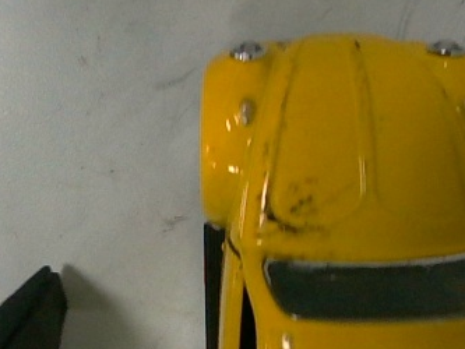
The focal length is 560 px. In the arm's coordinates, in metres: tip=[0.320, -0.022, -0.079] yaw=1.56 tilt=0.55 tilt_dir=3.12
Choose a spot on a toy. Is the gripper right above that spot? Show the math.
Toy: pixel (351, 228)
Spot straight below the gripper: (242, 275)
Gap right in the picture ≈ 0.011 m
Gap up in the picture ≈ 0.012 m
Picture right, in the arm's axes = (cos(yaw), sin(yaw)) = (cos(1.56), sin(1.56)) = (0.011, 1.000)
Picture up, in the arm's axes = (-sin(yaw), cos(yaw)) = (-1.000, 0.011)
Move = gap right × picture right + gap up × picture up = 0.011 × (0.011, 1.000) + 0.012 × (-1.000, 0.011) = (-0.012, 0.011) m
Goal = tip + move = (0.320, -0.022) + (-0.012, 0.011) = (0.308, -0.011) m
Length of the move = √((-0.012)² + 0.011²) = 0.016 m
Lined up (within 0.02 m)? 0.016 < 0.02, so yes
